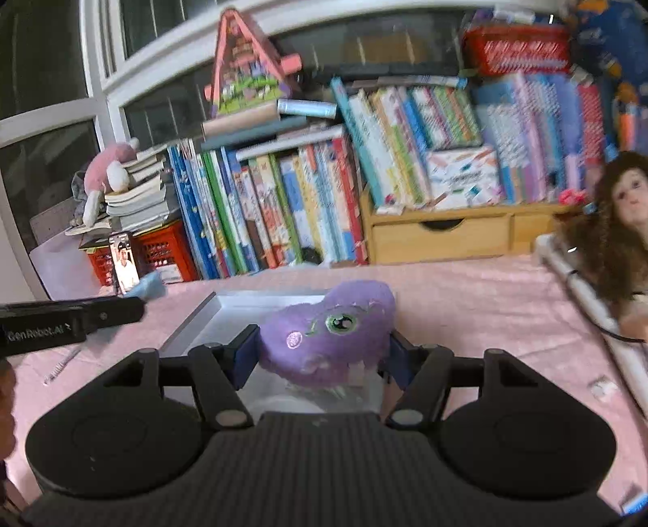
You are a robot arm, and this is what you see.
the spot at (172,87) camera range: 72.7 cm
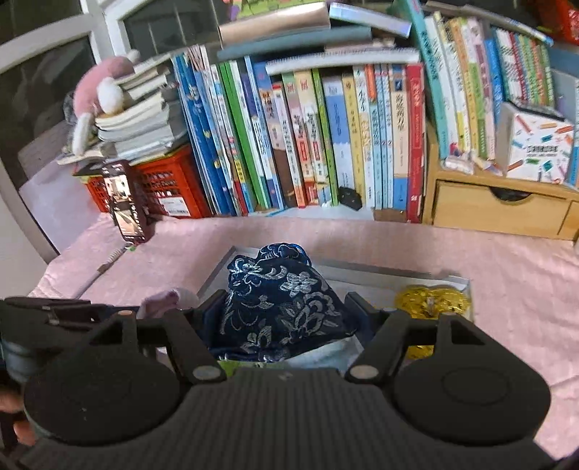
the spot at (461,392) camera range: 4.2 cm
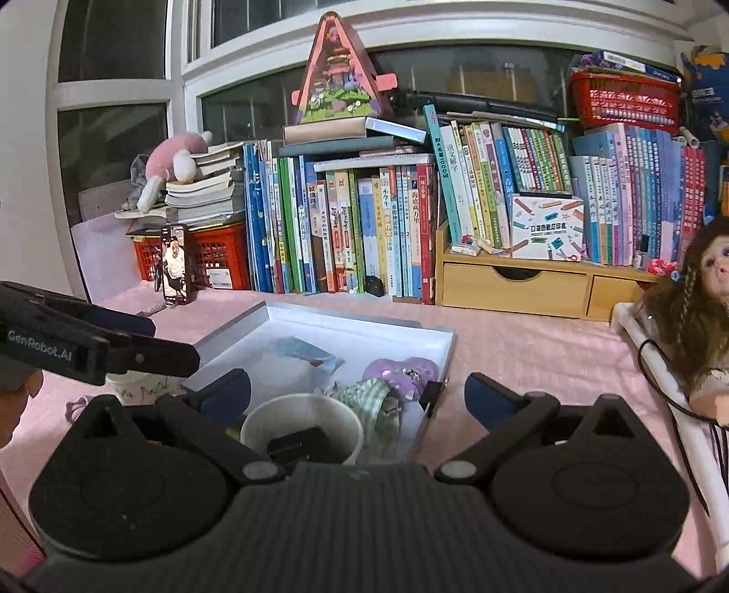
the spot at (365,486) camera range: 5.2 cm
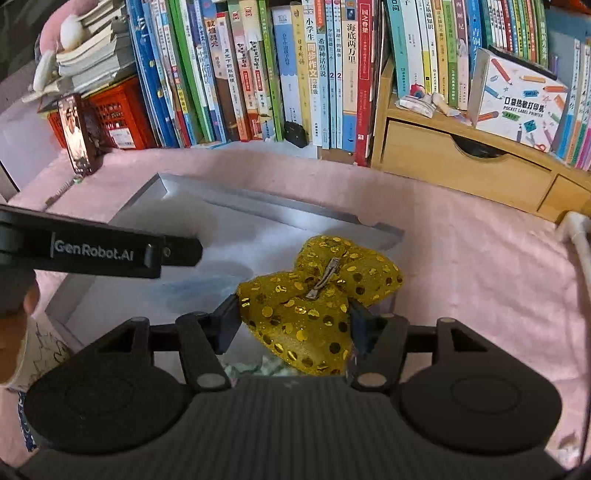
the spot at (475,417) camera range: 3.7 cm
